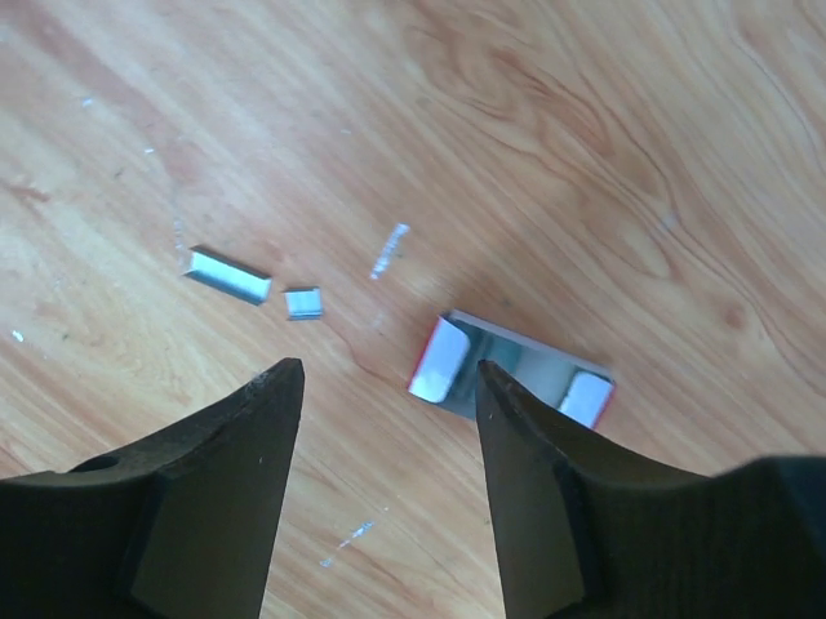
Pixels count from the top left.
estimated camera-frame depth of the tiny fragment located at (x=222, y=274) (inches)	8
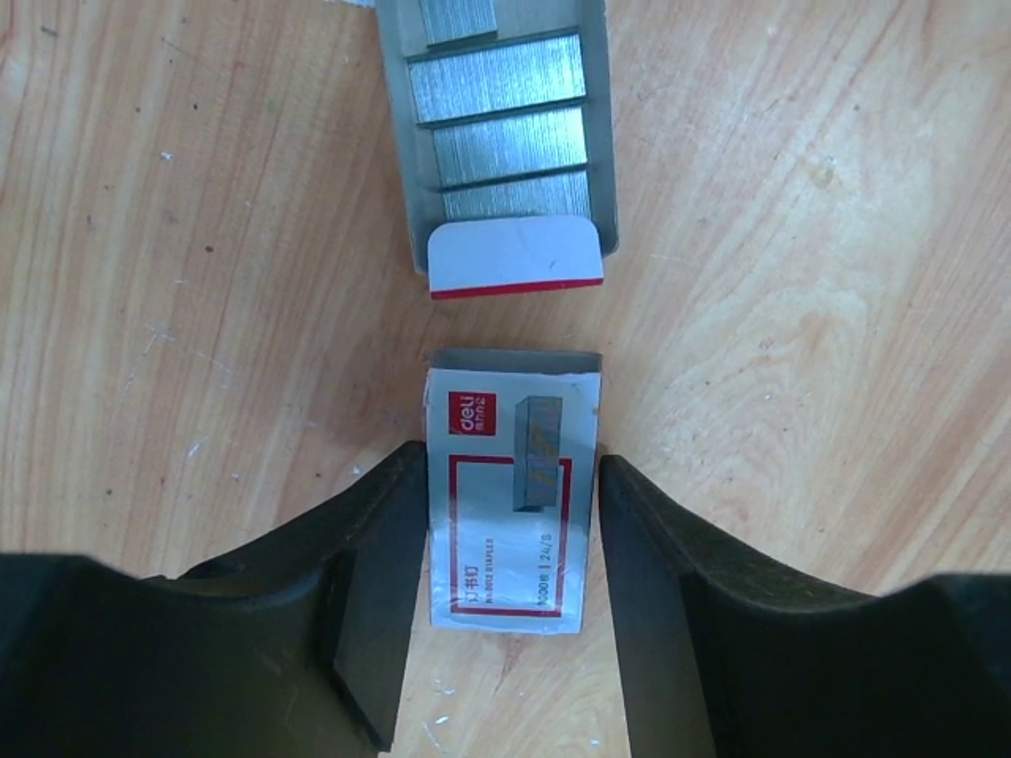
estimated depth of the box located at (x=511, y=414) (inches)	5
